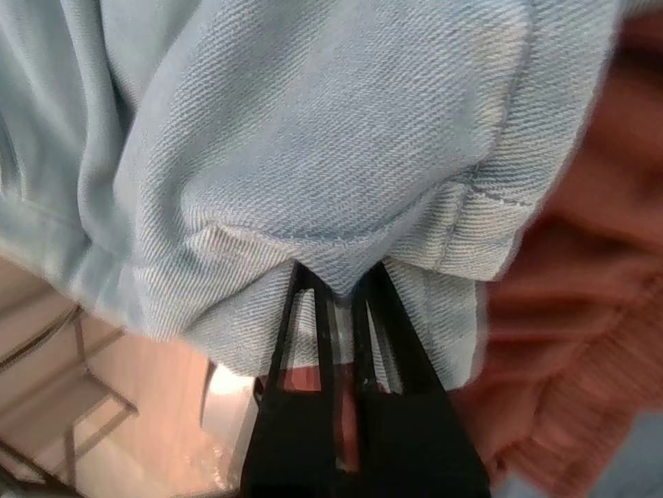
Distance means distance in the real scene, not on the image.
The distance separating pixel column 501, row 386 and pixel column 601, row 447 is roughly 1.7 in.
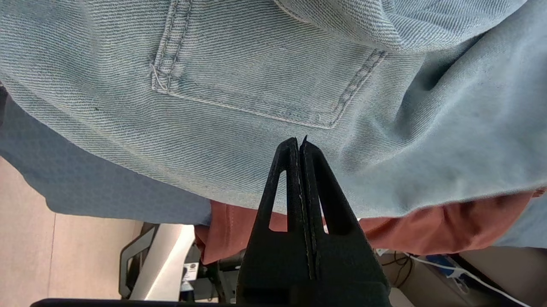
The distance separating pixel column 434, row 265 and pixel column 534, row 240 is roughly 40.3 in.
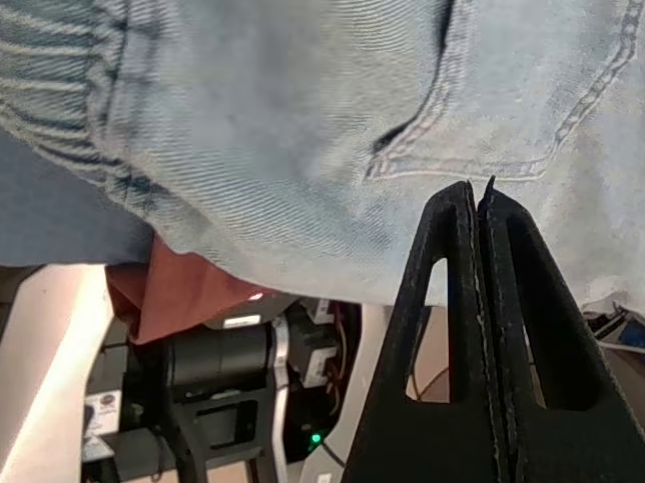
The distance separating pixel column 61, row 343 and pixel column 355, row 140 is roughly 22.4 in.
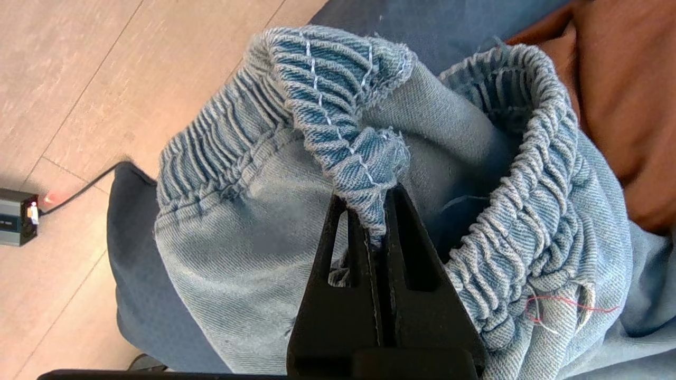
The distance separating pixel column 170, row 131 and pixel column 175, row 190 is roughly 29.7 in.
